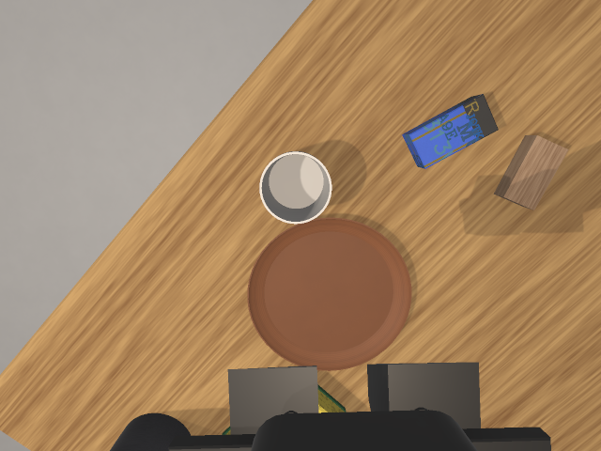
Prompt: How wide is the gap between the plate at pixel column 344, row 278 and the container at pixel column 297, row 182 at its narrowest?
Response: 0.007 m

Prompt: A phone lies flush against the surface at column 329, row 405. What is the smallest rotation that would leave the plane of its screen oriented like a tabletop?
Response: 90°

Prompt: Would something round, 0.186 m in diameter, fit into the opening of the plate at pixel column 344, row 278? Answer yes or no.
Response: no

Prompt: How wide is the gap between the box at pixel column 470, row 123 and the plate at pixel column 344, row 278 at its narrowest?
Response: 0.058 m

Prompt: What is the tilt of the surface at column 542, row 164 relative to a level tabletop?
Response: 0°

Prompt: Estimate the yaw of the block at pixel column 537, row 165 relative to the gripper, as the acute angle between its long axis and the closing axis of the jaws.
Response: 65°

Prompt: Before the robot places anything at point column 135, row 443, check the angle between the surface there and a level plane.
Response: 87°

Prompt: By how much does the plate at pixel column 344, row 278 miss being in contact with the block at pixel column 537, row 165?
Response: 0.088 m

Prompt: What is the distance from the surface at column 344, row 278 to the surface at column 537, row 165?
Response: 0.169 m

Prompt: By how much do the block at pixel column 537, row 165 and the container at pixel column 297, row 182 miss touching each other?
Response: 0.134 m

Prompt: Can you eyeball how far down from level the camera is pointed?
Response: 77°

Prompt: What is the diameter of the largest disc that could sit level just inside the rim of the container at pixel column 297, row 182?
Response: 0.046 m

